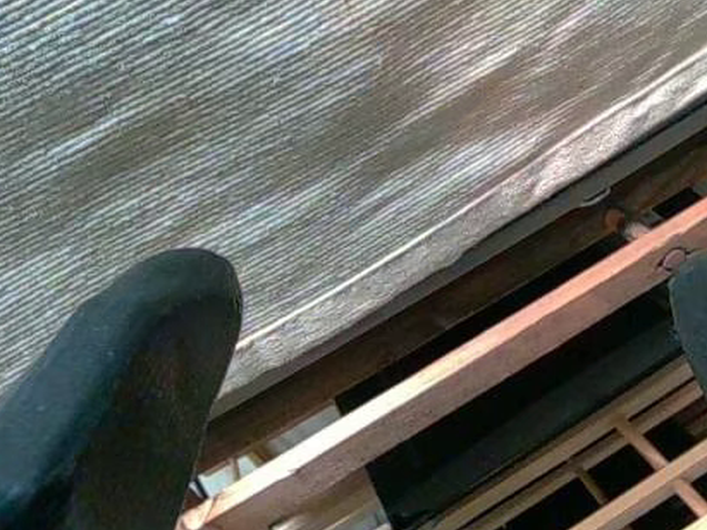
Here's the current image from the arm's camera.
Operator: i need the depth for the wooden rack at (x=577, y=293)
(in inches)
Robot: 9.1 inches
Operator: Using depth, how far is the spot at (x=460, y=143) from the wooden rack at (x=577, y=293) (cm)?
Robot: 7.0 centimetres
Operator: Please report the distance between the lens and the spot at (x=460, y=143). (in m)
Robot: 0.199 metres
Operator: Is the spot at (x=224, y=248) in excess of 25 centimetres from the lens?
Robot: No
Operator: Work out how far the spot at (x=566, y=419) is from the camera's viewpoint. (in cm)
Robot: 43.2 centimetres
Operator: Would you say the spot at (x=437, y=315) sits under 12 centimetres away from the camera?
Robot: No
